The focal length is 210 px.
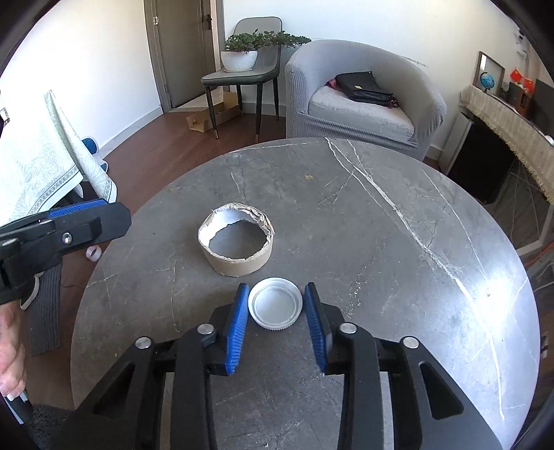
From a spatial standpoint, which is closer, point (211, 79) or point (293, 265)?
point (293, 265)

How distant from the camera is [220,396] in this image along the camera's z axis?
3.56 inches

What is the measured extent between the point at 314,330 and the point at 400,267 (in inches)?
3.76

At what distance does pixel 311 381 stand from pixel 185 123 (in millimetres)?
1905

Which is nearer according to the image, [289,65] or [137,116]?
[289,65]

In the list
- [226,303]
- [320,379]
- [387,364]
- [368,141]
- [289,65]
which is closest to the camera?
[387,364]

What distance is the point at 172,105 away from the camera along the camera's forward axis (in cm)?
177.4

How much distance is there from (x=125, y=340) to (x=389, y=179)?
0.912 feet

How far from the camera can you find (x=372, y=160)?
223mm

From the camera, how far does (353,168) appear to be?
211mm

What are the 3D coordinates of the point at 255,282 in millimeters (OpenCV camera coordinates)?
(-13, 32, 135)

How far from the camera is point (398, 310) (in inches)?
4.72

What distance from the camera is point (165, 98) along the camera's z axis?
1636 millimetres

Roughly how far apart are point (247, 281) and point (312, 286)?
0.045m

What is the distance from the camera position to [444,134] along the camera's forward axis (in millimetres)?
1027

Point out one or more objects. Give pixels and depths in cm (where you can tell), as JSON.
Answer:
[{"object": "torn cardboard ring", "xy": [236, 242]}, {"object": "grey armchair", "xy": [364, 104], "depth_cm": 77.8}, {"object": "potted plant", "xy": [242, 55], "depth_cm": 86.8}, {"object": "white lid", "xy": [275, 305], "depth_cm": 12.1}, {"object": "small crumb", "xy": [308, 177], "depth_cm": 19.8}, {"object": "round grey marble table", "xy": [381, 242], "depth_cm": 15.4}]

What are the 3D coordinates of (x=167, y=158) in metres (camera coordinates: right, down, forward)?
(-0.695, -0.482, 1.167)

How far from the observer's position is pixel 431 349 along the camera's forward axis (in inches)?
3.93
